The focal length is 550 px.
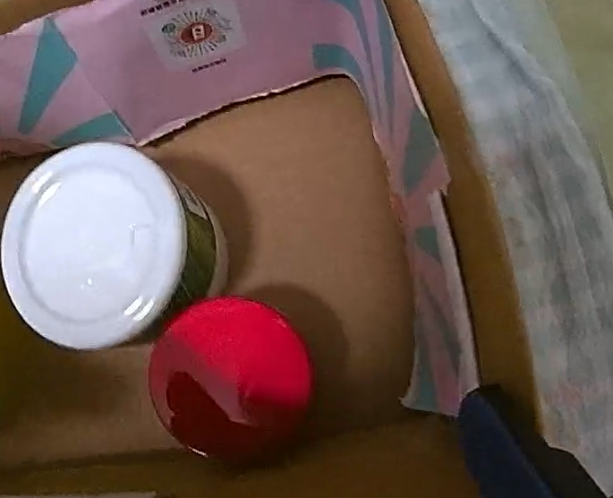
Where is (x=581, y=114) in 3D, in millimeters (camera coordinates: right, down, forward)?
(121, -56, 212)

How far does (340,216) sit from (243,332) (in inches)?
2.72

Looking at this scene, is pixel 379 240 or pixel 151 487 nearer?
pixel 151 487

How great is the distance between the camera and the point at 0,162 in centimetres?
22.7

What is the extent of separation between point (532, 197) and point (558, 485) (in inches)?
6.00

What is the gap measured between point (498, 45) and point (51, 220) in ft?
0.645

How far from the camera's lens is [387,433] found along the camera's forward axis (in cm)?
18.6

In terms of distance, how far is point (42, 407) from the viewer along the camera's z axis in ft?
0.681

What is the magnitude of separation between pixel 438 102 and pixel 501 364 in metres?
0.061

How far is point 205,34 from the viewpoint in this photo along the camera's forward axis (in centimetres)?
17.2

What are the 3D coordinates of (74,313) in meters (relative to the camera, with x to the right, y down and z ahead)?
(-0.074, 0.021, 0.164)

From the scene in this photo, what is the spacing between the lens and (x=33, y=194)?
170mm

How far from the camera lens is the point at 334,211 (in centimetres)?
21.5

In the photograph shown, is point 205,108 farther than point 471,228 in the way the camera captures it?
Yes

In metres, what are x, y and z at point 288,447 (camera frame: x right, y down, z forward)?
(-0.005, 0.073, 0.194)

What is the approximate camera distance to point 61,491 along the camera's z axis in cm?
17.0

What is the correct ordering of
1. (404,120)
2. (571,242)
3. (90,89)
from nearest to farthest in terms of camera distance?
(404,120) → (90,89) → (571,242)

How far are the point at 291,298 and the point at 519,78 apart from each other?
13.5 cm

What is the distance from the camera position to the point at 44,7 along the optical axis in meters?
0.141

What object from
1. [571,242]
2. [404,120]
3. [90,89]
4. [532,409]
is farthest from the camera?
[571,242]

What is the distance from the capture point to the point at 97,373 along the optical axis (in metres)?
0.210

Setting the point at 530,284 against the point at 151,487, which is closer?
the point at 151,487

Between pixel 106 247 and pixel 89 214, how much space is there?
1.3cm
